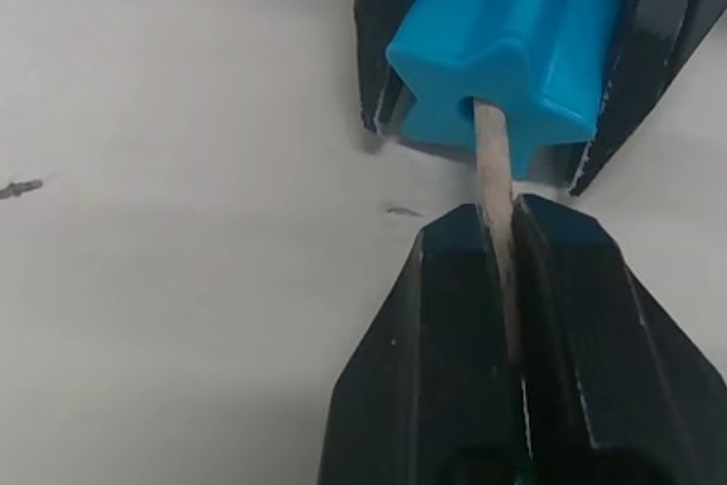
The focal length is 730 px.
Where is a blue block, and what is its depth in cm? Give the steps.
Pixel: (505, 28)
Edges: (414, 1), (603, 69)
Size in the image = sqrt((603 - 414)^2 + (69 - 1)^2) = 201 px
Real size ≈ 3.0 cm
Distance from the camera = focal length * real size / size in the image = 730 * 3.0 / 201 = 10.9 cm
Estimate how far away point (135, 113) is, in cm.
12.5
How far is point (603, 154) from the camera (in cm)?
11.1
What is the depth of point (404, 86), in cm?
12.4
